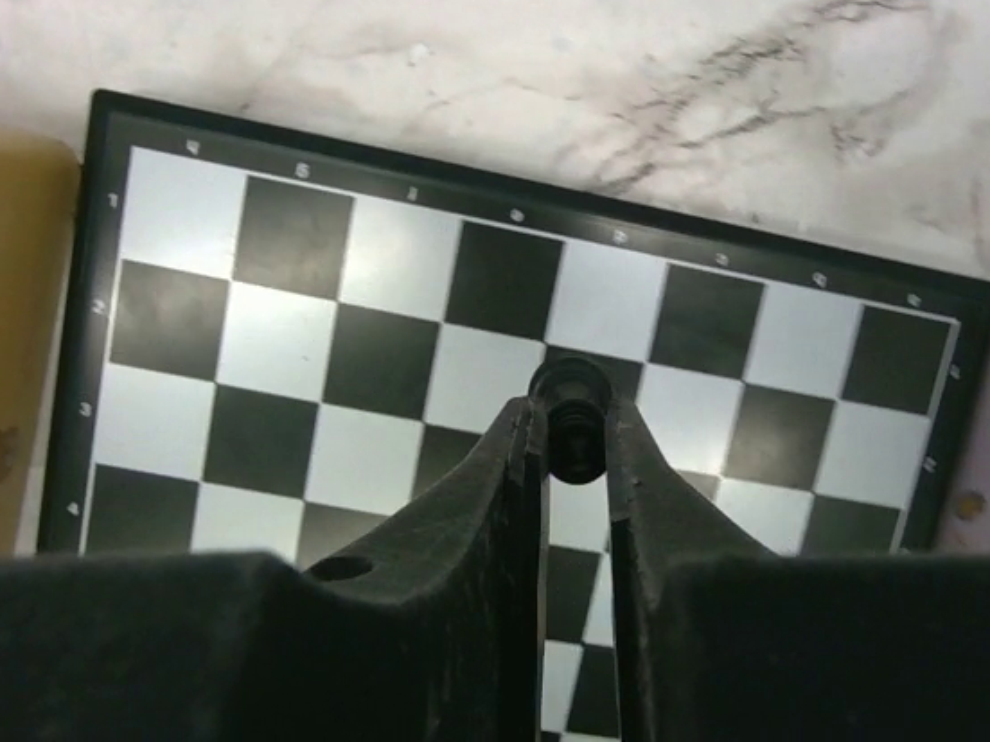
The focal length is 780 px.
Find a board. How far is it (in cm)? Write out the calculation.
Location: (288, 353)
Edge pixels: (66, 320), (963, 434)
Span in pixels = √((963 − 66)² + (434 − 320)²) = 904 px
Actual span ≈ 27.9 cm
Distance from the camera = focal length × actual span / span in pixels = 780 × 27.9 / 904 = 24.1 cm
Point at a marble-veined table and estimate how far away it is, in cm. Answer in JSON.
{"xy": [739, 24], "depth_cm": 24.7}
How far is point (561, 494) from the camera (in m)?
0.247
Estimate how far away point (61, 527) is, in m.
0.236
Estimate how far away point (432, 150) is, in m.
0.245
